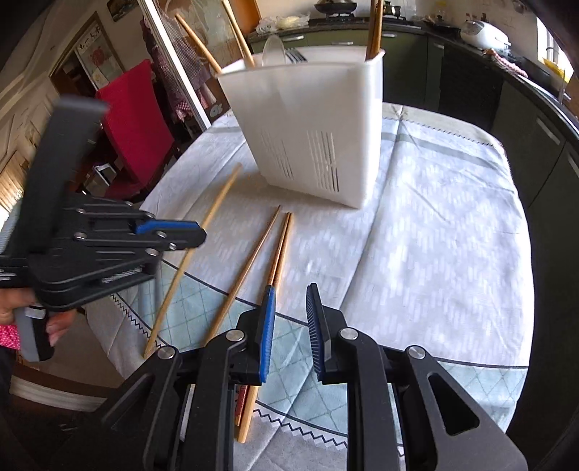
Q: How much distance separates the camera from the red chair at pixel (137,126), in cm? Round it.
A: 80 cm
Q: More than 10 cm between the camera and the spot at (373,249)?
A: Yes
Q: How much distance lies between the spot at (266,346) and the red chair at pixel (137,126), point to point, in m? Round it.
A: 1.18 m
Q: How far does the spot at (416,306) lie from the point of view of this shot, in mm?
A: 167 mm
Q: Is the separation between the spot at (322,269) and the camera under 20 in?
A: Yes
